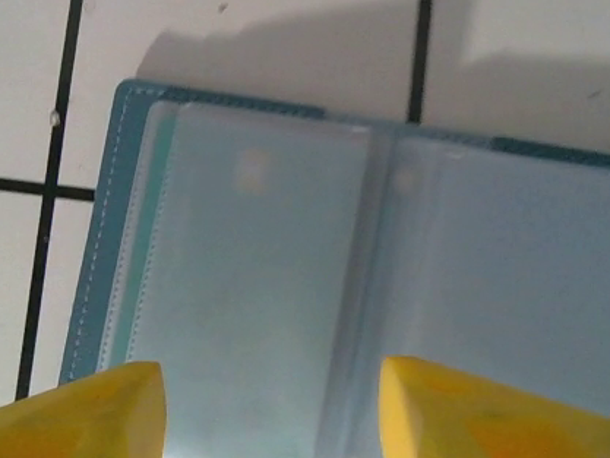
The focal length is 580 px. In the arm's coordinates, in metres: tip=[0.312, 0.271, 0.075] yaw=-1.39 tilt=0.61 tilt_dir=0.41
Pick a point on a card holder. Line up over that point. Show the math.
Card holder: pixel (404, 261)
Where the gripper would land: (302, 342)
Error right in the picture ≈ 0.026 m
Error up in the picture ≈ 0.021 m
Picture right, in the arm's axes = (cos(yaw), sin(yaw)) = (cos(-1.39), sin(-1.39)) = (0.180, -0.984)
Picture up, in the arm's axes = (-sin(yaw), cos(yaw)) = (0.984, 0.180)
Move = error right * picture right + error up * picture up = 0.026 * (0.180, -0.984) + 0.021 * (0.984, 0.180) = (0.025, -0.022) m
Target = tip + move = (0.312, 0.271) + (0.025, -0.022) = (0.337, 0.249) m
Distance to move = sqrt(0.025^2 + (-0.022)^2) = 0.033 m
Lined up before the move (within 0.02 m)? 0.033 >= 0.02, so no
